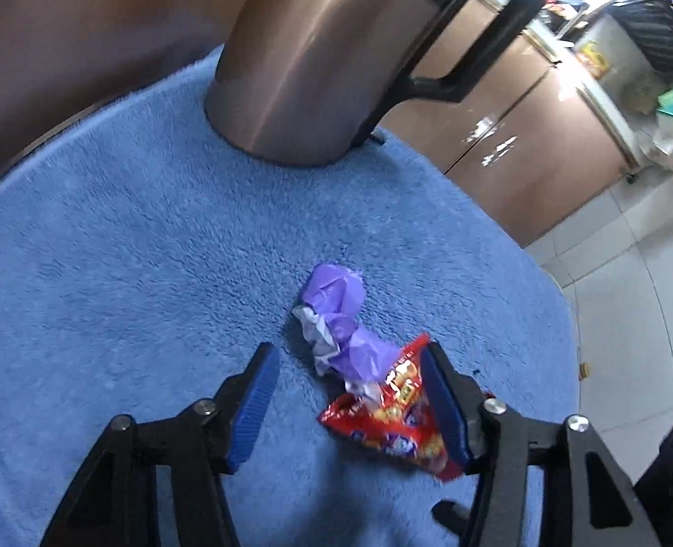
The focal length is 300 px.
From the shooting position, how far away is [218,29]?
0.887 feet

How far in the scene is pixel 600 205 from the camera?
0.734 m

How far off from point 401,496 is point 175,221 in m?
0.217

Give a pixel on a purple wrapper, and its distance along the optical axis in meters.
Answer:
(340, 321), 0.147 meters

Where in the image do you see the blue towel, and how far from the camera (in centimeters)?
[109, 252], 13.5 centimeters

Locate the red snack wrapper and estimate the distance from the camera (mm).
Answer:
(394, 419), 137 mm

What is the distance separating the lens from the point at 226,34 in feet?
0.953

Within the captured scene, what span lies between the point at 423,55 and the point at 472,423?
24.8 cm

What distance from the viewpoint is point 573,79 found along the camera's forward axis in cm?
56.8

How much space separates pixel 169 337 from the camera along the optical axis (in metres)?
0.135

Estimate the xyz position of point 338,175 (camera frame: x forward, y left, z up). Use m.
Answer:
(0.249, -0.002, 0.084)

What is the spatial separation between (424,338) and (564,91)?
39.22 inches

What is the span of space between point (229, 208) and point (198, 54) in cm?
27.7

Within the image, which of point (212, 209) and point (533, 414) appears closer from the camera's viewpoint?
point (212, 209)

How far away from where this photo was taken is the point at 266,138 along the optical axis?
0.206 m

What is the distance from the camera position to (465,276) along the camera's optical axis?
0.866 feet

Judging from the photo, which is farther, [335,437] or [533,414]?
[533,414]

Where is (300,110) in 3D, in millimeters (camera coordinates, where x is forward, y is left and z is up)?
(190, 26, 115)

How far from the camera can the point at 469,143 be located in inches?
36.30

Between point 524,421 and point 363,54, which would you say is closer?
point 524,421
